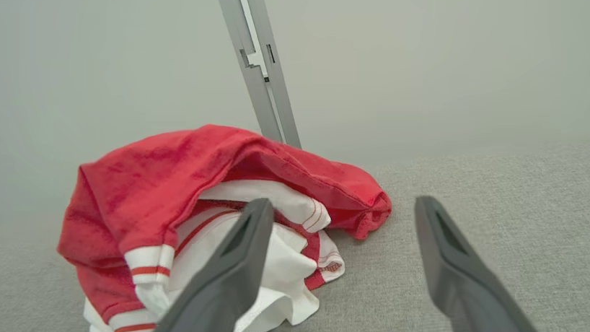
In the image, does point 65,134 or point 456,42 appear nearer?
point 456,42

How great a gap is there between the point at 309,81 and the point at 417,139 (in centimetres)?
25.9

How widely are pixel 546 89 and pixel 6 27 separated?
109.3 cm

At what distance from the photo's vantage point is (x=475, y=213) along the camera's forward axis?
0.299 metres

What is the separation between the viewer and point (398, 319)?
0.742 ft

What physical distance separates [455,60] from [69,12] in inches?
29.80

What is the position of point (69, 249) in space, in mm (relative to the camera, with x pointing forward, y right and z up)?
(222, -134, -50)

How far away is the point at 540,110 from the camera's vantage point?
0.671 m

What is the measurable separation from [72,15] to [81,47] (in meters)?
0.060

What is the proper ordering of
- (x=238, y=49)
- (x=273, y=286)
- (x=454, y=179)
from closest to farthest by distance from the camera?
(x=273, y=286)
(x=454, y=179)
(x=238, y=49)

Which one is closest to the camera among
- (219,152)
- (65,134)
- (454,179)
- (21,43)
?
(219,152)

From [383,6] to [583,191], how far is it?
0.476 meters

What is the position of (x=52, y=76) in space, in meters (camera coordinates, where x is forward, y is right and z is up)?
(0.805, -0.515, 0.189)

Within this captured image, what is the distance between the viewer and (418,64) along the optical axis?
2.205ft

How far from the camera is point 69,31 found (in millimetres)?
756

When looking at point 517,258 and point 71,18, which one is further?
point 71,18

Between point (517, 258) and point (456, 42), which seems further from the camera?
point (456, 42)

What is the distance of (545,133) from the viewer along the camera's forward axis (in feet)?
2.256

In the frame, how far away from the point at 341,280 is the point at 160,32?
64.8 cm

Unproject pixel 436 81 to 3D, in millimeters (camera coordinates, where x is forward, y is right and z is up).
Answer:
(680, 278, 165)

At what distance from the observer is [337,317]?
0.787ft

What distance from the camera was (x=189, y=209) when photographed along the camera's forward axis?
0.646 feet

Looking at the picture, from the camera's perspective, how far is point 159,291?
18.9 cm
